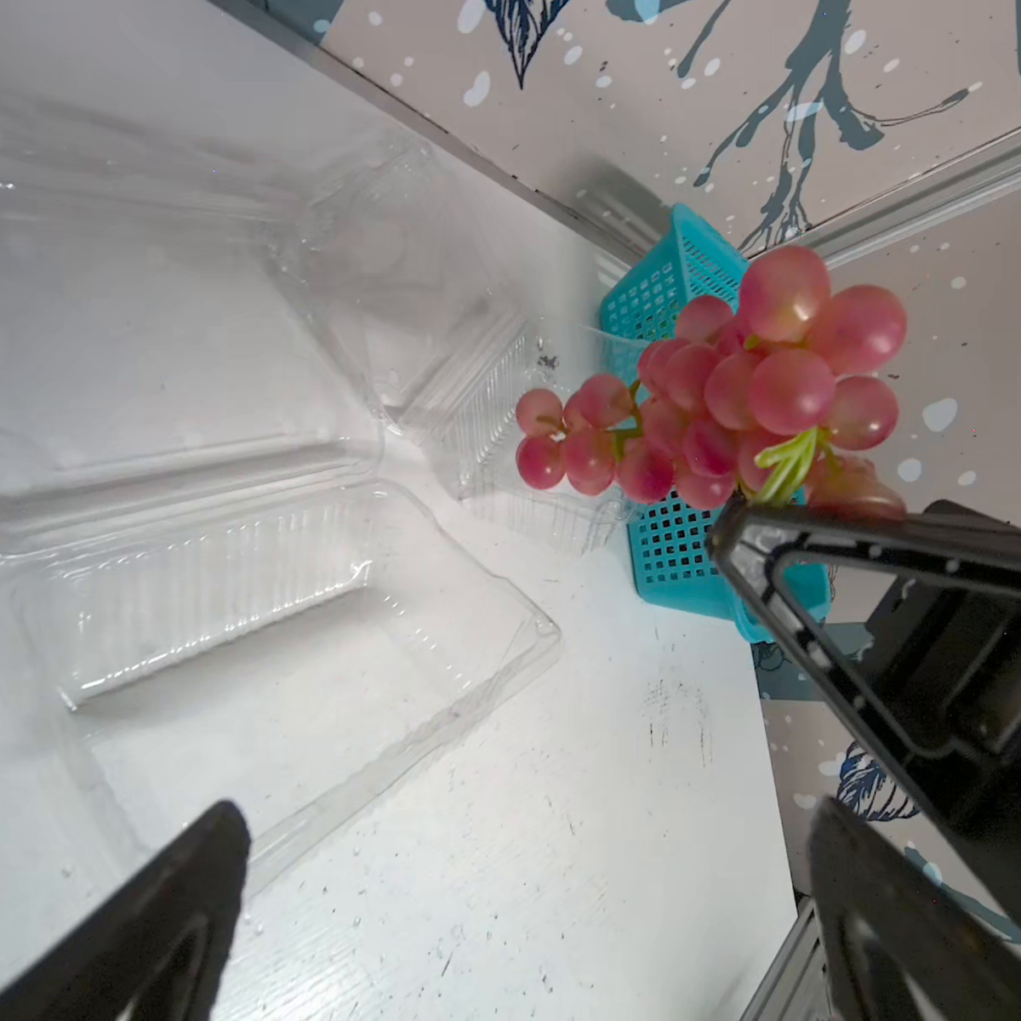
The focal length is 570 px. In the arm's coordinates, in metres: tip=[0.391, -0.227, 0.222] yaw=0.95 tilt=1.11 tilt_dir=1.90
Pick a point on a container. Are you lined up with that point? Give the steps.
Container: pixel (268, 640)
Going straight down, the gripper lands at: (122, 766)
Offset right in the picture: about 0.050 m
Offset up in the picture: about 0.049 m
Picture right, in the arm's axes = (cos(yaw), sin(yaw)) = (cos(0.95), sin(0.95)) = (0.582, 0.813)
Picture up, in the arm's axes = (-sin(yaw), cos(yaw)) = (-0.813, 0.582)
Move = offset right * picture right + offset up * picture up = 0.050 * (0.582, 0.813) + 0.049 * (-0.813, 0.582) = (-0.011, 0.069) m
Target = tip + move = (0.391, -0.227) + (-0.011, 0.069) = (0.380, -0.158) m
Length of the move = sqrt((-0.011)^2 + 0.069^2) = 0.070 m
Lined up (within 0.02 m)? 0.070 >= 0.02, so no
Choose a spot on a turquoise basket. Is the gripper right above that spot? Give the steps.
Turquoise basket: pixel (682, 579)
Going straight down, the gripper lands at: (122, 766)
Offset right in the picture: about 0.362 m
Offset up in the picture: about 0.116 m
Picture right, in the arm's axes = (cos(yaw), sin(yaw)) = (cos(0.95), sin(0.95)) = (0.582, 0.813)
Picture up, in the arm's axes = (-sin(yaw), cos(yaw)) = (-0.813, 0.582)
Move = offset right * picture right + offset up * picture up = 0.362 * (0.582, 0.813) + 0.116 * (-0.813, 0.582) = (0.116, 0.362) m
Target = tip + move = (0.391, -0.227) + (0.116, 0.362) = (0.507, 0.135) m
Length of the move = sqrt(0.116^2 + 0.362^2) = 0.380 m
Lined up (within 0.02 m)? 0.380 >= 0.02, so no
